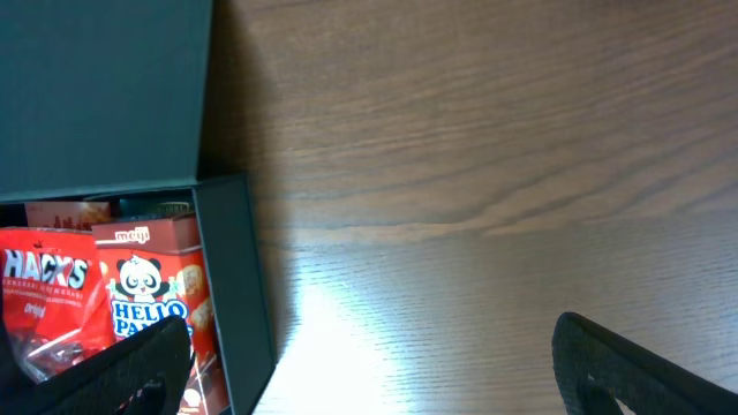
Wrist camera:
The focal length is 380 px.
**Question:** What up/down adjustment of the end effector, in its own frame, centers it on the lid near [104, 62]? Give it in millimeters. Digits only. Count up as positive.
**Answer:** 54

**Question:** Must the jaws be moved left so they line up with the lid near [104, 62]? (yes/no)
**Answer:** yes

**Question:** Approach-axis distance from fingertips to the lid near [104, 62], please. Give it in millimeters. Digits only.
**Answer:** 209

